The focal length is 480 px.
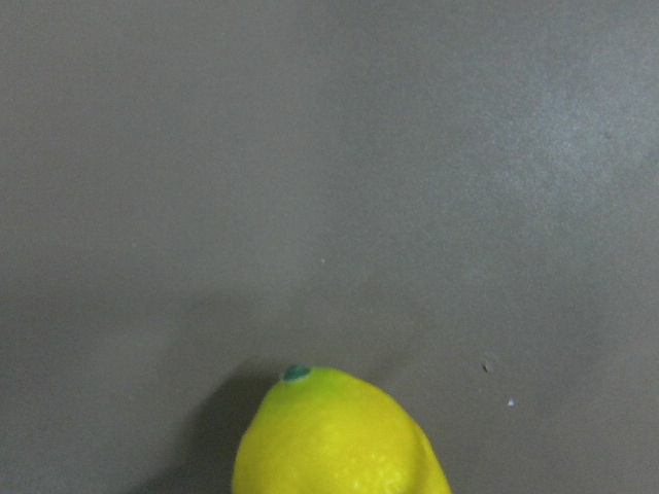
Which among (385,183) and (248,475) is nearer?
(248,475)

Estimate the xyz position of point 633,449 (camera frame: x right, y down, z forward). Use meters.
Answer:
(0.117, 0.079, 0.184)

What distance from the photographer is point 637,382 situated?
0.602 ft

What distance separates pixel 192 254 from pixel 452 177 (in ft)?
0.32

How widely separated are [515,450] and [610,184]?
0.11 meters

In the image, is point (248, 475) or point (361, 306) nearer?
point (248, 475)

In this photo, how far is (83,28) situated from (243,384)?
134mm

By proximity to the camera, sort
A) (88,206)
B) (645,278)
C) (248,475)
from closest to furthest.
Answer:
1. (248,475)
2. (88,206)
3. (645,278)

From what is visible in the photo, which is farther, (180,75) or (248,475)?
(180,75)

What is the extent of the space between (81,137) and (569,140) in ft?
0.58

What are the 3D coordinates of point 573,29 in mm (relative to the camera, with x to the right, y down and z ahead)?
(92, -82, 180)

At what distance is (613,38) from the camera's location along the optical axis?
0.596ft

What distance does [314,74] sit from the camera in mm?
170

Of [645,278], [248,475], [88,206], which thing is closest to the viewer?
[248,475]

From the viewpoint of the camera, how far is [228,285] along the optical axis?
0.549ft

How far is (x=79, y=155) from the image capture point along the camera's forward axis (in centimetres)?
16.2

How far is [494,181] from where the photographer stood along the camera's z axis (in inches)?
6.97

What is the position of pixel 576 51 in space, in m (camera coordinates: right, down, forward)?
(0.093, -0.073, 0.180)

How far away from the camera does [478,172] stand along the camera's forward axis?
0.18 meters

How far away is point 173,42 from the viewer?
165mm

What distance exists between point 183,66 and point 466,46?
0.336 feet

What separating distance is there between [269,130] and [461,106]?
2.80 inches

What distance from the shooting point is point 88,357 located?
0.534ft
